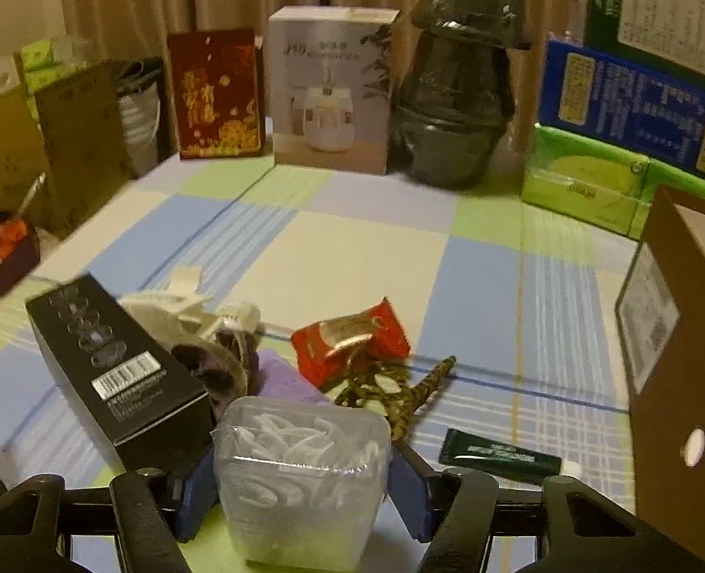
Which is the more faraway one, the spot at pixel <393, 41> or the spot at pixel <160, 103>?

The spot at pixel <160, 103>

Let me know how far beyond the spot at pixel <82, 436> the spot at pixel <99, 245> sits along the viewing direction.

16.2 cm

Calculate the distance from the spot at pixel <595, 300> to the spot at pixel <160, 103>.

146.7 cm

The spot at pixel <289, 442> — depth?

12.6 cm

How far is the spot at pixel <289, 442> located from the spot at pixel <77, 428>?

18.2 cm

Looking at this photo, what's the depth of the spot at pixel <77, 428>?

23.2 cm

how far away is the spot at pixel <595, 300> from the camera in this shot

35.8 cm

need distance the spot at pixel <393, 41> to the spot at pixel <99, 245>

35.9 cm

